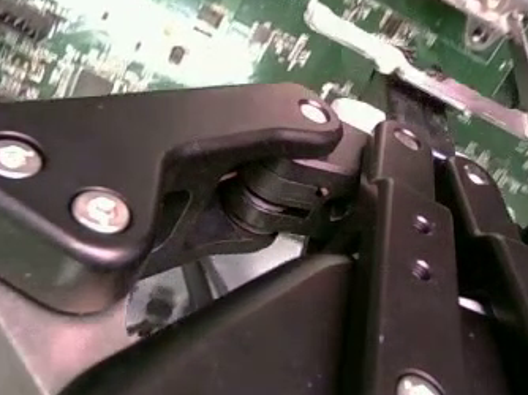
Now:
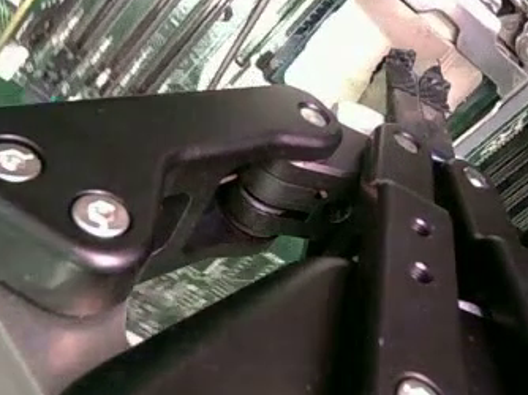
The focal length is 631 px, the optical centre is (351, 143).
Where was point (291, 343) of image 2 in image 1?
on the gripper
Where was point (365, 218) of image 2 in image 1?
on the gripper
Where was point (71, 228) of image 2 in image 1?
on the gripper
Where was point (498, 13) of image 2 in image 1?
out of view
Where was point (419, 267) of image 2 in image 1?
on the gripper
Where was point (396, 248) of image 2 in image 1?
on the gripper
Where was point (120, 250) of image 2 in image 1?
on the gripper
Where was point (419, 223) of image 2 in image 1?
on the gripper
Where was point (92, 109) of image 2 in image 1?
on the gripper
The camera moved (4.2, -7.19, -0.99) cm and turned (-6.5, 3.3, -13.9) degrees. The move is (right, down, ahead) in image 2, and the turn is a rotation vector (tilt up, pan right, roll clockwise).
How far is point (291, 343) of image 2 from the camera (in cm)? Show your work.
In image 1: it moves with the camera, so can't triangulate
Depth by eye ≈ 7.2 cm
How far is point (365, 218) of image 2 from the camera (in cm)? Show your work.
In image 1: it moves with the camera, so can't triangulate
Depth by eye ≈ 9.7 cm
